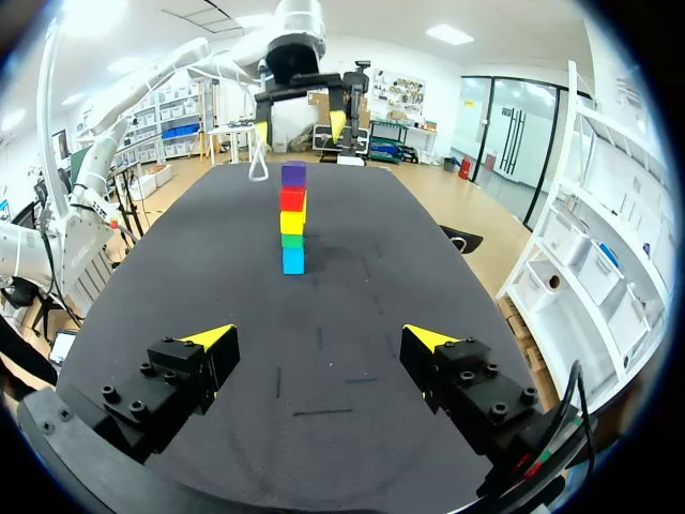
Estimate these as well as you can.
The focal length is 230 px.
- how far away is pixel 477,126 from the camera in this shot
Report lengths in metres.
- Depth: 3.54m.
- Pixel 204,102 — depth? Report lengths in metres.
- 3.13m or so.
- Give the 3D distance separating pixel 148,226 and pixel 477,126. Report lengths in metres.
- I get 5.89m.
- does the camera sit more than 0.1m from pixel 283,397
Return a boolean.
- True
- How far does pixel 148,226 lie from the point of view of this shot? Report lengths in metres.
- Somewhere near 1.78m.
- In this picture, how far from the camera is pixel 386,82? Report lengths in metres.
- It's about 3.77m away.
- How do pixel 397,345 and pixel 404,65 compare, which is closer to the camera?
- Pixel 397,345 is nearer the lens.
